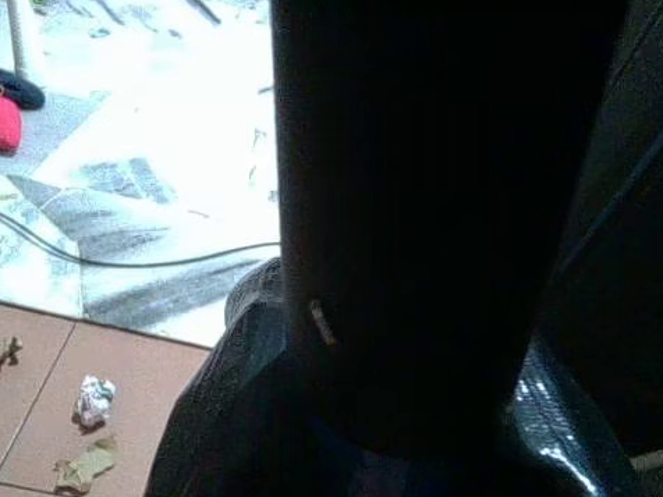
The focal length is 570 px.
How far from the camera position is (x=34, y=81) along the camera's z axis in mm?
1316

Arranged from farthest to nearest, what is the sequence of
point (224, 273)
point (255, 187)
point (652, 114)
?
point (255, 187), point (224, 273), point (652, 114)

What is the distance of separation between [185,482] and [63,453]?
0.882 meters

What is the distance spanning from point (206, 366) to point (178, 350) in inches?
36.50

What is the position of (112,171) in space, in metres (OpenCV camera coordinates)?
(-0.473, -0.164, 1.194)

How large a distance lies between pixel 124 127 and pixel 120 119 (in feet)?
0.111

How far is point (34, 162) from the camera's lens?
3.827 feet

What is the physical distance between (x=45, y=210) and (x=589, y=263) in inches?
38.03

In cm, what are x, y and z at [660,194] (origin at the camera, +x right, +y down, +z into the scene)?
(40.4, -6.7, 70.7)

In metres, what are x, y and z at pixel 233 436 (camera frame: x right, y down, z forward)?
(-0.010, 0.019, 0.056)

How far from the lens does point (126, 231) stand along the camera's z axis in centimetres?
108.7

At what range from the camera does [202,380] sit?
6.3 cm

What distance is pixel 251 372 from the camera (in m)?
0.060

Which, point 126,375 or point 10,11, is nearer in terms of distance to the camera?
point 126,375

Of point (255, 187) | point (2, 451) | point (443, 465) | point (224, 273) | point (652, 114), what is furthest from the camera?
point (255, 187)

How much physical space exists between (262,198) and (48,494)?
0.689 meters

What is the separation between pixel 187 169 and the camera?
48.98 inches

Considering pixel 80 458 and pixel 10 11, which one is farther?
pixel 10 11

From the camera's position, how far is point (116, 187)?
1.164m

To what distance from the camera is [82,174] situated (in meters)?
1.170

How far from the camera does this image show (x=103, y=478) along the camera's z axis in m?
0.795

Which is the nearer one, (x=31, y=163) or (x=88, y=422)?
(x=88, y=422)

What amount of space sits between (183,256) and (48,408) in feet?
1.179
